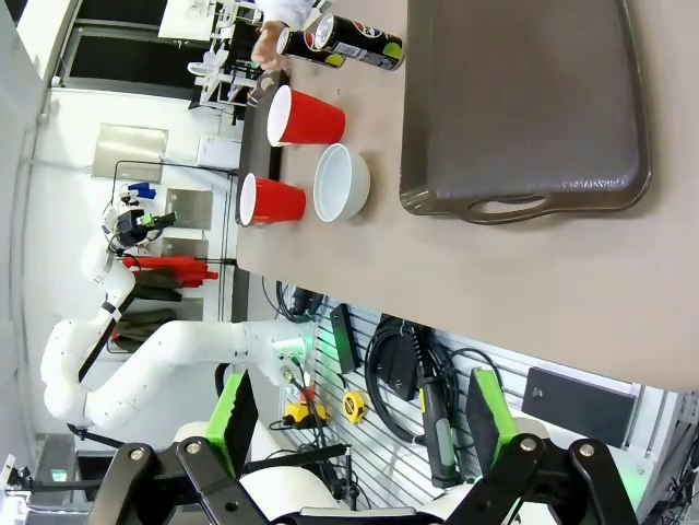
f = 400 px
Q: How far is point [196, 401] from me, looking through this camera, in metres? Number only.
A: 4.113
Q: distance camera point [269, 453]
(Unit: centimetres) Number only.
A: 111.4
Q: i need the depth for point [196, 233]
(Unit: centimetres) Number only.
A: 415.3
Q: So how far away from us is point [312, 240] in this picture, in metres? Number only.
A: 0.714
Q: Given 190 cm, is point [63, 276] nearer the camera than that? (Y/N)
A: N
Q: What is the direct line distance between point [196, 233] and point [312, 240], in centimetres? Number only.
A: 384.8
